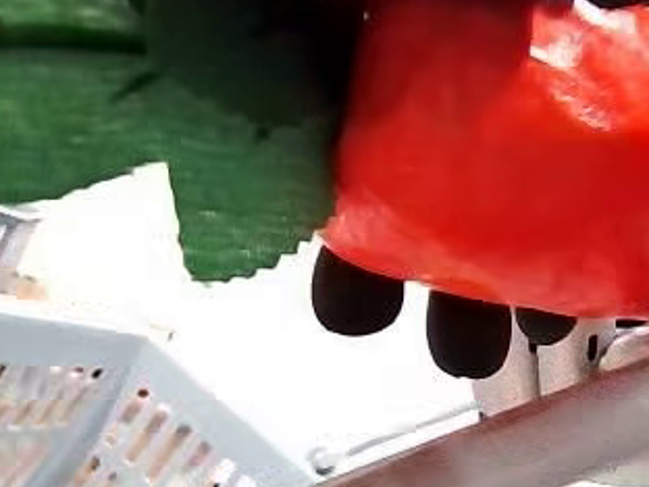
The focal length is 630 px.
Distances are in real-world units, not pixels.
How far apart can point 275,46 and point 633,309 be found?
2.42 inches

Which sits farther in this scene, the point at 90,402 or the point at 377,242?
the point at 90,402

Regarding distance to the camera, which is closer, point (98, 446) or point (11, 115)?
point (11, 115)

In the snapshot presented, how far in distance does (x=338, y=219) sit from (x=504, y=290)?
2.4 centimetres

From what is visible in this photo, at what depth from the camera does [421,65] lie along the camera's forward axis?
0.236ft

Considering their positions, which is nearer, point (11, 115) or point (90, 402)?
point (11, 115)

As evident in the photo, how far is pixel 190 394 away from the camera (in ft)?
0.97

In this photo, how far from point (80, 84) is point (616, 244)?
0.06m

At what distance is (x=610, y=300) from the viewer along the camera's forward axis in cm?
8.5

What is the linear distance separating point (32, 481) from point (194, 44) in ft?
0.88

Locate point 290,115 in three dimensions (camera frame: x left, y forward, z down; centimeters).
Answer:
(0.3, 7.6, -1.4)

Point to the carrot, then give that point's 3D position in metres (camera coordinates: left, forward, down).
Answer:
(585, 177), at (-0.031, 0.073, -0.008)

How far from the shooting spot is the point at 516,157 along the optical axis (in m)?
0.07

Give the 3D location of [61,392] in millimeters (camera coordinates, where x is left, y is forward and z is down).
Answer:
(105, 276, 62)

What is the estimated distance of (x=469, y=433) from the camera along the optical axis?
7.1 cm

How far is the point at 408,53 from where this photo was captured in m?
0.07

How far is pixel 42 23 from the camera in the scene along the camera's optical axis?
2.57 inches

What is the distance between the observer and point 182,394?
0.973 ft
